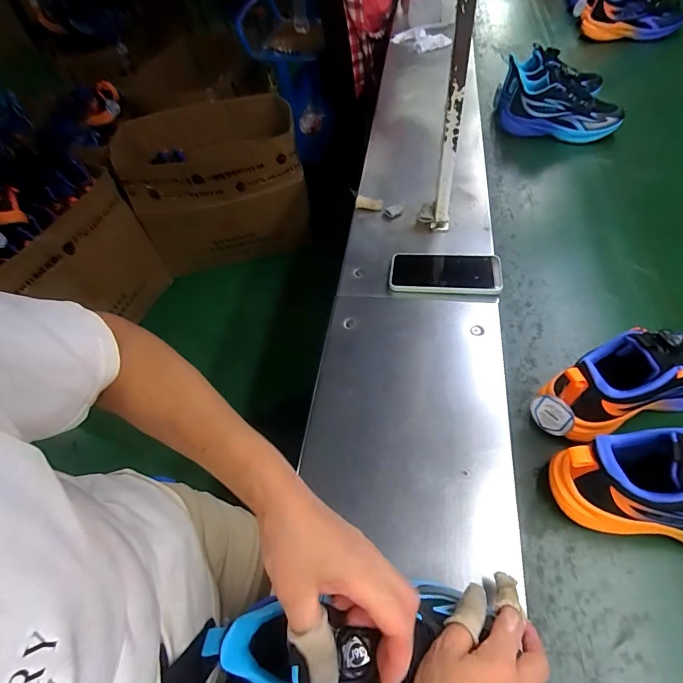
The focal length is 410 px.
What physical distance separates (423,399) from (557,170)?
60.4cm

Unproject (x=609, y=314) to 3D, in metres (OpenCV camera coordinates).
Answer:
(0.377, -0.039, 0.574)

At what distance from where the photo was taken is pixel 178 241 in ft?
5.11

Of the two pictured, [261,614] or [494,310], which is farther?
[494,310]

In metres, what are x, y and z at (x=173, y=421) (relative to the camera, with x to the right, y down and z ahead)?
(-0.124, 0.058, 0.300)

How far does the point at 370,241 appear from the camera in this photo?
0.69 metres

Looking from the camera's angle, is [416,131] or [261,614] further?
[416,131]

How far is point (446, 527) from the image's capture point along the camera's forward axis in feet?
1.36

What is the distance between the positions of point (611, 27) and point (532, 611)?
142.5 centimetres

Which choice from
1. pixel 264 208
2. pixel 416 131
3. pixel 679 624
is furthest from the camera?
pixel 264 208

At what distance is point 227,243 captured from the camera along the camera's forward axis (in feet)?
5.29

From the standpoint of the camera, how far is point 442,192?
0.65 metres

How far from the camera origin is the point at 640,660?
0.36 m

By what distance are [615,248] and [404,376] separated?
0.42 metres

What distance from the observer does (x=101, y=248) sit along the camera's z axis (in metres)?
1.33

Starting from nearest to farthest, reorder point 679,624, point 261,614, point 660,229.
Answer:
point 261,614 → point 679,624 → point 660,229

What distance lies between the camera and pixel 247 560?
44.8cm

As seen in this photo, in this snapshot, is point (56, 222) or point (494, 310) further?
point (56, 222)

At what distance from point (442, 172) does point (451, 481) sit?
45.6 centimetres

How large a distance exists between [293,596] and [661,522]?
0.35m

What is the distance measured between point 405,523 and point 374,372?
0.19 m

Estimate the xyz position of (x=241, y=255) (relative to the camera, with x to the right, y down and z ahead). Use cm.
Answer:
(-41.3, -35.6, 168.3)

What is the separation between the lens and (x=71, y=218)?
1265 millimetres
